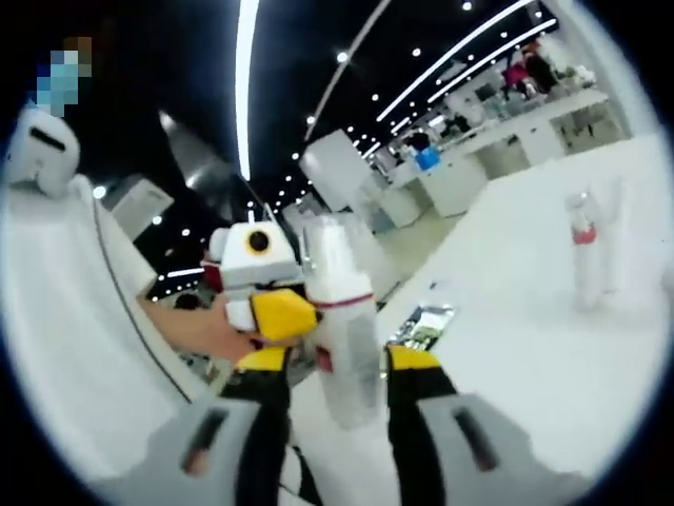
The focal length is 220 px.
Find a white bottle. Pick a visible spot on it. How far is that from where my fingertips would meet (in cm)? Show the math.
Where the fingertips would meet: at (356, 340), depth ≈ 12.8 cm
White bottle: at (340, 289), depth ≈ 9.3 cm
Ahead = object depth - fingertip depth = 9.3 - 12.8 = -3.5 cm
Right of the fingertips ≈ -1.0 cm
Down from the fingertips ≈ -3.9 cm
Straight-line distance = sqrt(ahead^2 + right^2 + down^2) = sqrt((-3.5)^2 + (-1.0)^2 + (-3.9)^2) = 5.3 cm
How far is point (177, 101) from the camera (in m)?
1.501
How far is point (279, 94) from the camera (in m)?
2.621
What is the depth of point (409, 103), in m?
4.401
